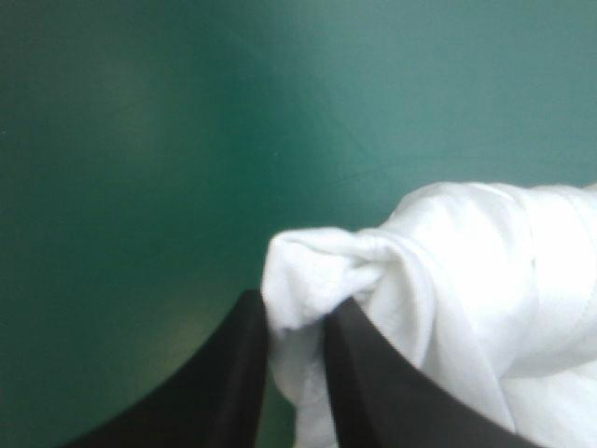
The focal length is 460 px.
1. Please tell me the depth of the point at (319,155) as seen from the camera. Roughly is fine.
24 cm.
2. If I'm looking through this camera, how far away is the point at (335,175)? Roughly is fine.
24 cm.
3. the depth at the point at (560,146)? Roughly is fine.
22 cm.
4. Give me the depth of the point at (440,61). Roughly is fine.
24 cm.
5. What's the range from the camera to the point at (124,283)? Roughly is fine.
26 cm.
